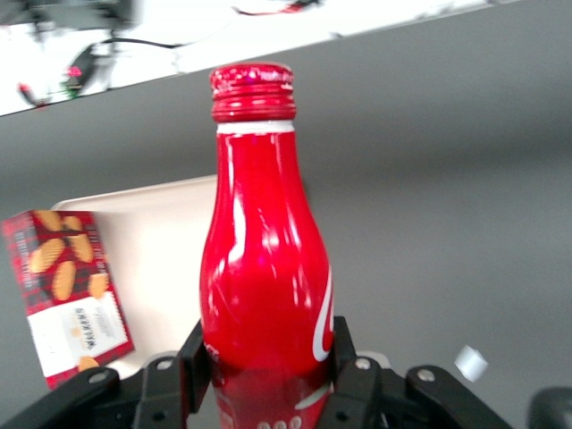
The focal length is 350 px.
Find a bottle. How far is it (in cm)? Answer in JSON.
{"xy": [264, 259], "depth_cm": 10.9}
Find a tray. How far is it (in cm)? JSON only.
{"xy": [161, 259], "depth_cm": 48.4}
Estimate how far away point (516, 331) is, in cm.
40.0
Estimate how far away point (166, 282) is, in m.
0.481
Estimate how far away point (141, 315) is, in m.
0.484
